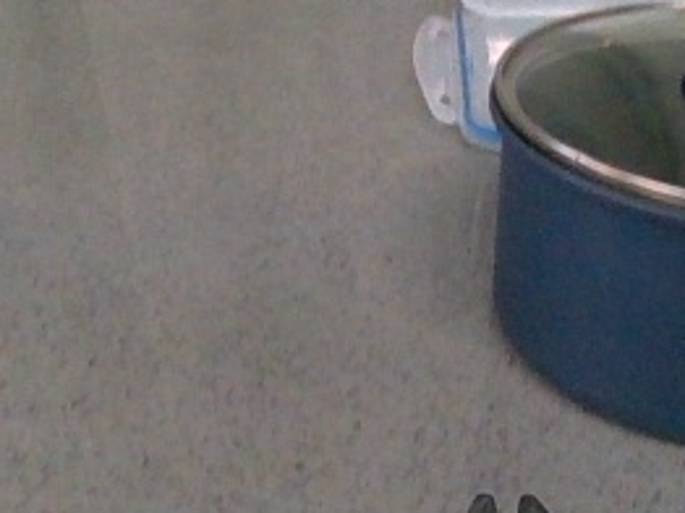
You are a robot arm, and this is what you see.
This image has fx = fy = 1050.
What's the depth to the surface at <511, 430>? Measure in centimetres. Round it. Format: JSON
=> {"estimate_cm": 33}
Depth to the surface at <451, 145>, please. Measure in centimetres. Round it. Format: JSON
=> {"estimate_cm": 51}
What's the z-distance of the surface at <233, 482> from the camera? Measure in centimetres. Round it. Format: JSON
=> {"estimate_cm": 31}
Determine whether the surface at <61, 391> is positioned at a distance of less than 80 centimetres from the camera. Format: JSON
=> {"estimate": true}
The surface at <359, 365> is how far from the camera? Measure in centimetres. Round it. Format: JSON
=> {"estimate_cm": 36}
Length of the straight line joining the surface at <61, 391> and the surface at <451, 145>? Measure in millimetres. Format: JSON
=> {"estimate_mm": 239}
